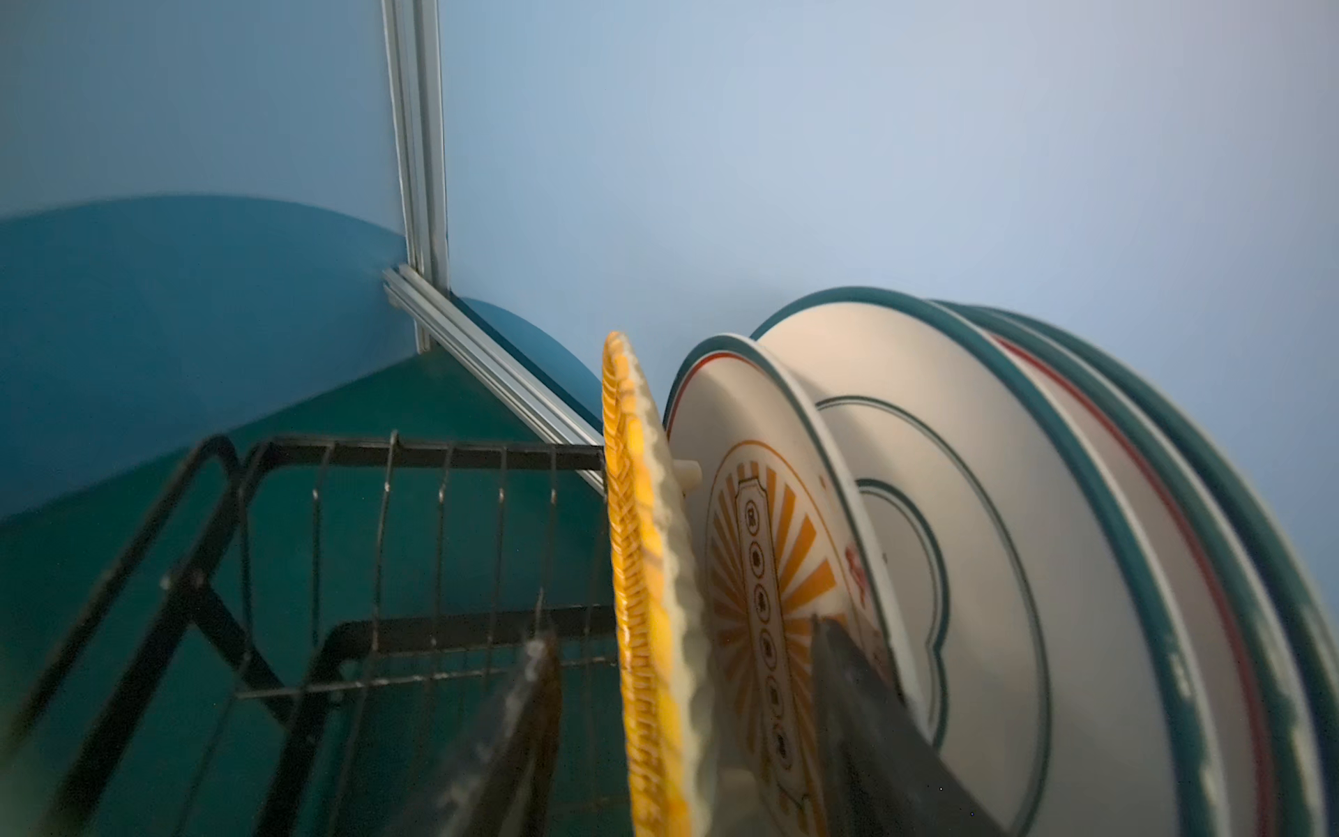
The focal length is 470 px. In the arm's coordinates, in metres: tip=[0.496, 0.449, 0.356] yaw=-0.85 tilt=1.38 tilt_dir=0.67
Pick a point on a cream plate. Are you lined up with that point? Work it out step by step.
Cream plate: pixel (936, 390)
Spot straight below the gripper: (668, 651)
Error right in the image ≈ 0.060 m
Error up in the image ≈ 0.049 m
Image right, in the arm's axes = (cos(yaw), sin(yaw)) = (cos(-0.85), sin(-0.85)) = (0.660, -0.751)
Image up, in the arm's axes = (-sin(yaw), cos(yaw)) = (0.751, 0.660)
Move = error right * image right + error up * image up = 0.060 * (0.660, -0.751) + 0.049 * (0.751, 0.660) = (0.076, -0.013) m
Target = tip + move = (0.496, 0.449) + (0.076, -0.013) = (0.572, 0.436) m
Distance to move = sqrt(0.076^2 + (-0.013)^2) = 0.077 m
Lined up (within 0.02 m)? 0.077 >= 0.02, so no
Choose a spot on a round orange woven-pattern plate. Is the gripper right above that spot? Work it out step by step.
Round orange woven-pattern plate: pixel (657, 660)
Spot straight below the gripper: (668, 651)
Error right in the image ≈ -0.005 m
Error up in the image ≈ -0.007 m
Image right, in the arm's axes = (cos(yaw), sin(yaw)) = (cos(-0.85), sin(-0.85)) = (0.660, -0.751)
Image up, in the arm's axes = (-sin(yaw), cos(yaw)) = (0.751, 0.660)
Move = error right * image right + error up * image up = -0.005 * (0.660, -0.751) + (-0.007) * (0.751, 0.660) = (-0.009, -0.001) m
Target = tip + move = (0.496, 0.449) + (-0.009, -0.001) = (0.487, 0.448) m
Distance to move = sqrt((-0.009)^2 + (-0.001)^2) = 0.009 m
Lined up (within 0.02 m)? 0.009 < 0.02, so yes
